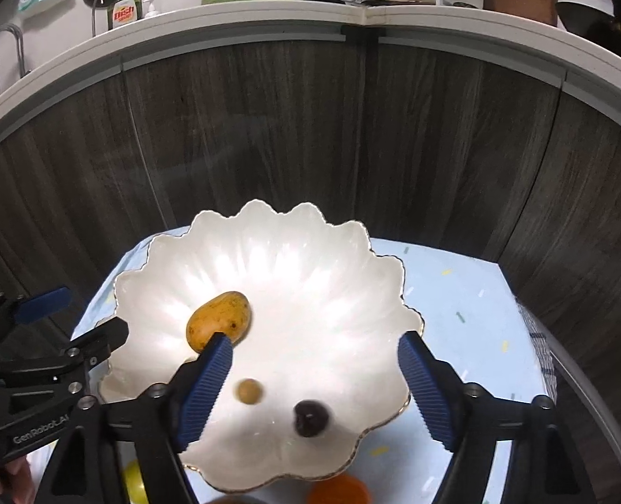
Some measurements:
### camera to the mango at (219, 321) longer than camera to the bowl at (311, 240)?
no

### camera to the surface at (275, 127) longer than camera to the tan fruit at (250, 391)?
yes

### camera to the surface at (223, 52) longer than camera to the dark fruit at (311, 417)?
yes

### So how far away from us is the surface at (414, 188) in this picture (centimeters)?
47.1 cm

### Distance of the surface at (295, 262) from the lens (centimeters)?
30.3 cm

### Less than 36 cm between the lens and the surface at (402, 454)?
yes

